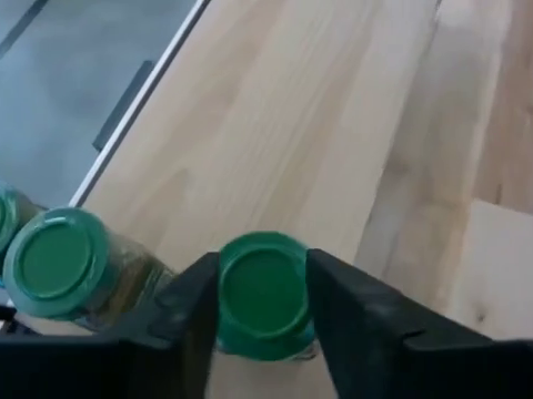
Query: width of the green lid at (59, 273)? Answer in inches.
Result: ~1.7 in
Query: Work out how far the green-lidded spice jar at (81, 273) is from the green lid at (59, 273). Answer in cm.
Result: ~1.0 cm
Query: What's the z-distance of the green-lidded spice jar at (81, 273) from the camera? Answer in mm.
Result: ~137 mm
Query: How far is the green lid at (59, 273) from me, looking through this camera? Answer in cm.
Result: ~13.9 cm
